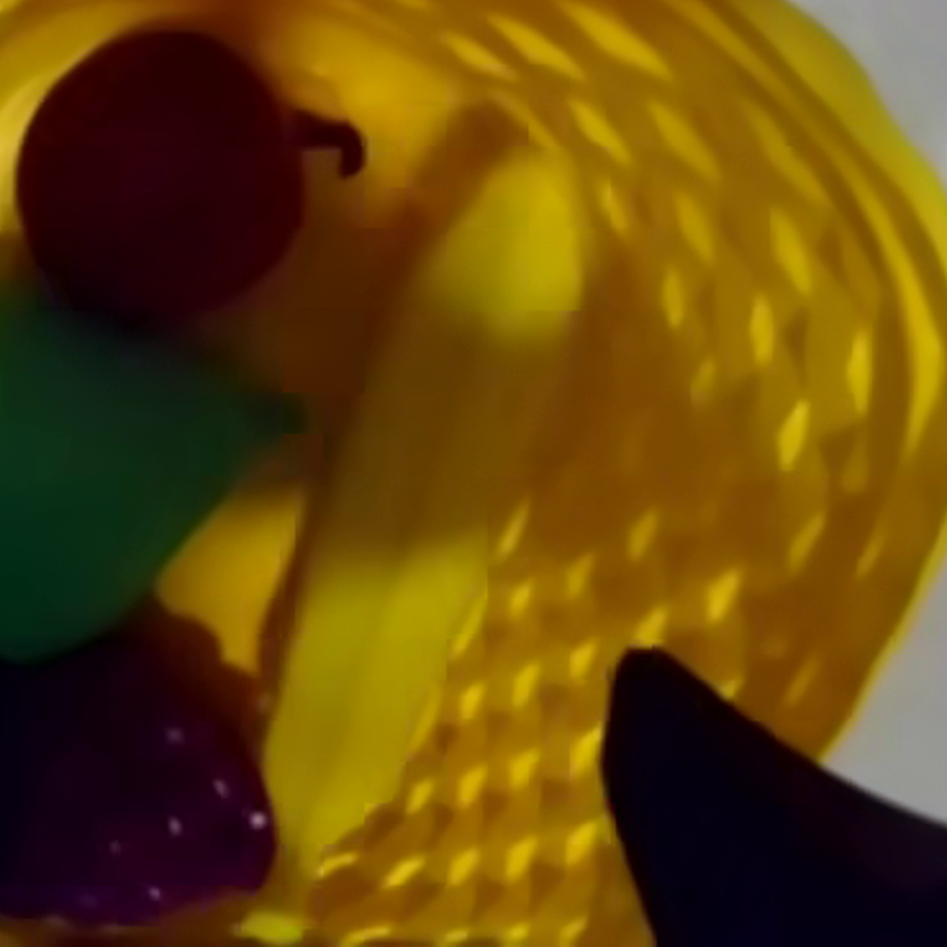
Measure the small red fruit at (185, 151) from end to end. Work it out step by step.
Real size ≈ 4.6 cm
Edges: (60, 291), (258, 72)
Apparent size = sqrt((258 - 60)^2 + (291 - 72)^2) = 295 px
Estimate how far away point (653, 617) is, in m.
0.176
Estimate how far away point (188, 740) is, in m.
0.191
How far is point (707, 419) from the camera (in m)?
0.169
